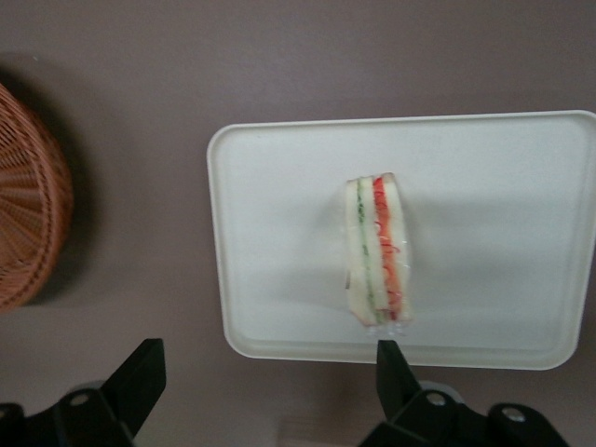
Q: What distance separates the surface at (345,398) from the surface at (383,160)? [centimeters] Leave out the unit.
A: 28
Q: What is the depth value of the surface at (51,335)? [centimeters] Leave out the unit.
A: 47
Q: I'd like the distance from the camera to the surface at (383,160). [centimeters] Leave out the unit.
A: 36
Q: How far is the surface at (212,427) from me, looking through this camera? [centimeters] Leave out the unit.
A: 47
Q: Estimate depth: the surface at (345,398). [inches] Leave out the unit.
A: 17
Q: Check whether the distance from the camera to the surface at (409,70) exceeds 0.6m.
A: no
